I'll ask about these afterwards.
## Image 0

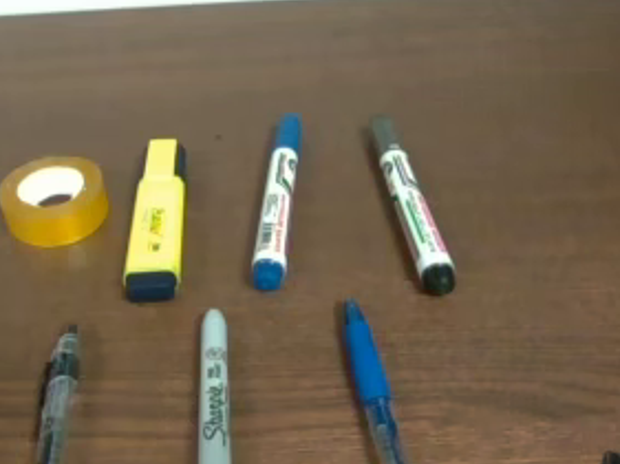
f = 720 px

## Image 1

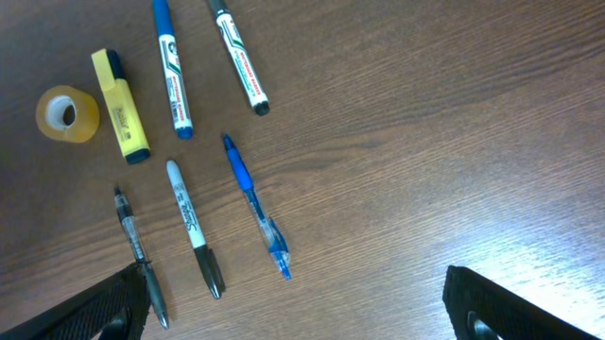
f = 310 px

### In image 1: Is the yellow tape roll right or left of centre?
left

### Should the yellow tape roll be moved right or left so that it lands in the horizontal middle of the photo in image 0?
right

